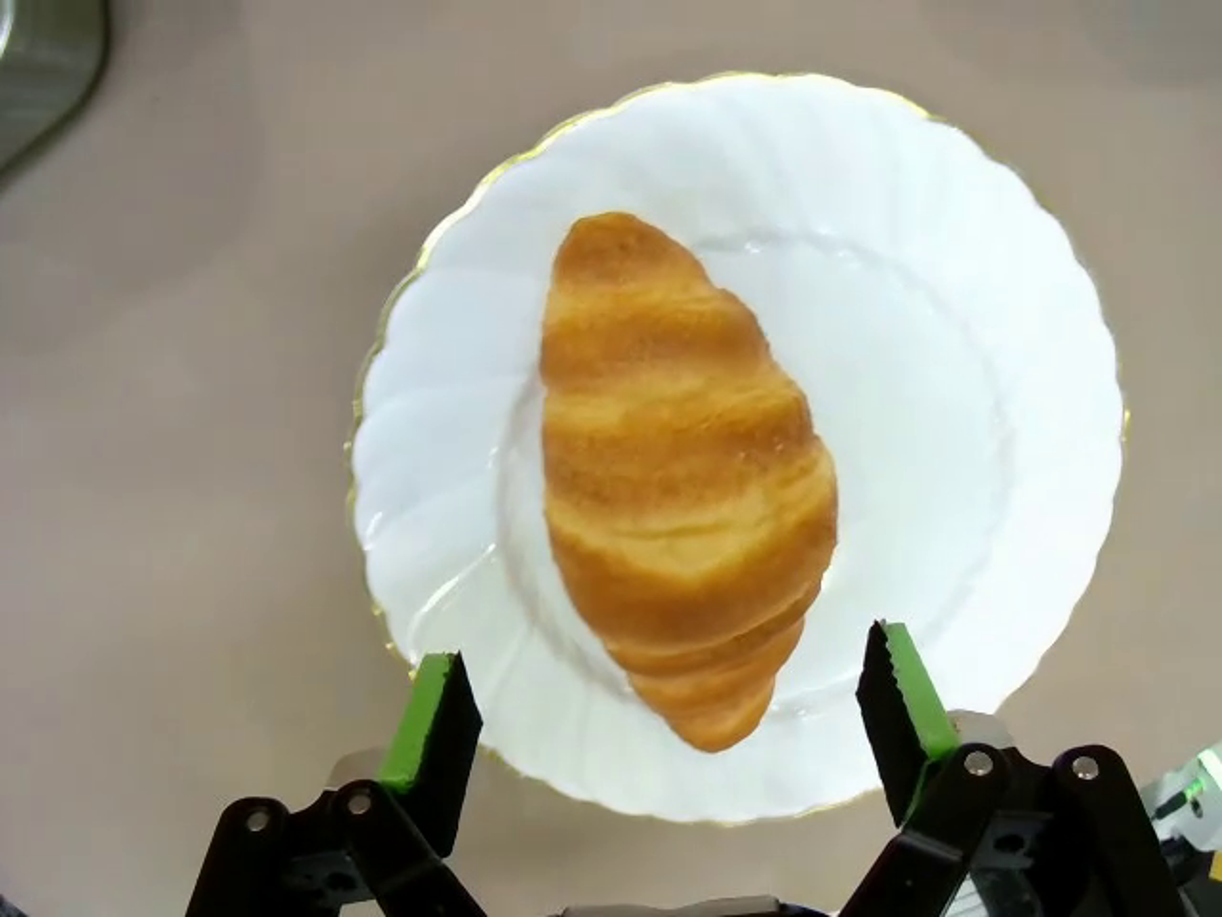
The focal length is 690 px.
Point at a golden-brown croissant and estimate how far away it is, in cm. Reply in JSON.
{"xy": [680, 490], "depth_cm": 13.9}
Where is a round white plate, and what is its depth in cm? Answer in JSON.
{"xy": [993, 344], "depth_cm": 16.4}
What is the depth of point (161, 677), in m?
0.215
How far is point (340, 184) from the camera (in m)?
0.160
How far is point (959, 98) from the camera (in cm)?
15.2
